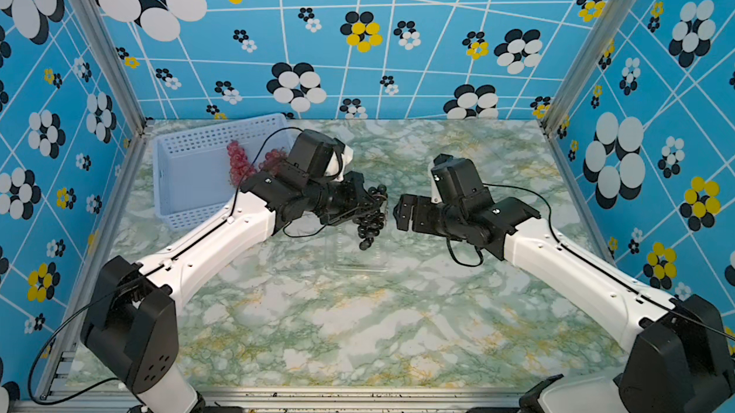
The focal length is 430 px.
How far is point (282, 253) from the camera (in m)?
0.977
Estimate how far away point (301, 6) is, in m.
1.003
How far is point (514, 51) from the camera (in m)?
1.090
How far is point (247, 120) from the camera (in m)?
1.138
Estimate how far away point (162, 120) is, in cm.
125.0
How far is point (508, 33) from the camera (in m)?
1.052
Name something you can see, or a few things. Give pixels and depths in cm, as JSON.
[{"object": "red grape bunch", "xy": [236, 152], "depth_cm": 112.0}]
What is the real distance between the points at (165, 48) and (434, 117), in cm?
75.9
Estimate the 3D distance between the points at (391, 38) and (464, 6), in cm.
18.1
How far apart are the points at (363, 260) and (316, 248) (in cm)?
10.8
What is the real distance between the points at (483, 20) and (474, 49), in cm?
8.0
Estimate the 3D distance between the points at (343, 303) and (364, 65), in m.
0.581
